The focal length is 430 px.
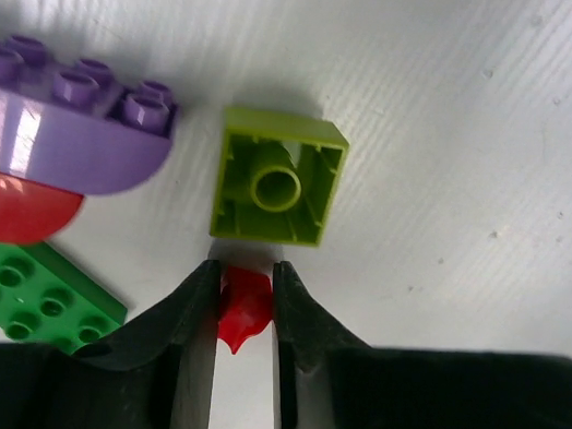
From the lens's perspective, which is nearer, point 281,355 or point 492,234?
point 281,355

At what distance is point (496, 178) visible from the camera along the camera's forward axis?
147mm

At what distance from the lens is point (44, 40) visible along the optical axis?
10.5cm

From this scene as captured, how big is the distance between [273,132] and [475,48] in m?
0.064

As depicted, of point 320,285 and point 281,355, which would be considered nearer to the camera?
point 281,355

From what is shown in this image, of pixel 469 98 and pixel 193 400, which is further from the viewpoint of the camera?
pixel 469 98

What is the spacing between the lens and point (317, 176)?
0.123 meters

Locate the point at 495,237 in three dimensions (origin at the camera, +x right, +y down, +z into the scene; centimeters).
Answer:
(7.6, 0.8, 15.9)

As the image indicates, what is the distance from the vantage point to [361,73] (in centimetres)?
12.2

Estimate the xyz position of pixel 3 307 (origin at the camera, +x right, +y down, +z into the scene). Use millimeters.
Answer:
(-91, 30, 131)

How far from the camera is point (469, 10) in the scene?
0.118m

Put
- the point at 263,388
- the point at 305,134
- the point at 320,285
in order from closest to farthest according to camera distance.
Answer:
the point at 305,134 → the point at 320,285 → the point at 263,388

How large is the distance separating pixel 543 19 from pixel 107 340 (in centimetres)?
13.8

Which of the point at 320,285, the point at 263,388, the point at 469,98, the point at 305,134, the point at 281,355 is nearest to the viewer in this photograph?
the point at 281,355

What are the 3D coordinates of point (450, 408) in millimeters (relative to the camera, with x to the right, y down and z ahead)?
(12, 14, 32)

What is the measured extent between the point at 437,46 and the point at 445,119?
2.2 cm

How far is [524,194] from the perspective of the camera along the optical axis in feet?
0.497

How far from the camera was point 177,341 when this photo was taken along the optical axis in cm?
7.9

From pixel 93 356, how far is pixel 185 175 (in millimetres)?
71

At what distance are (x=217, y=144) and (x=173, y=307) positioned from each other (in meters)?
0.051

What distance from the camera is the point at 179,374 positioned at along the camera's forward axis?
7.4 cm

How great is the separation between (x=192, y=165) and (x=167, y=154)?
1.38 inches

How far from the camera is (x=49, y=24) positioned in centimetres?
10.4
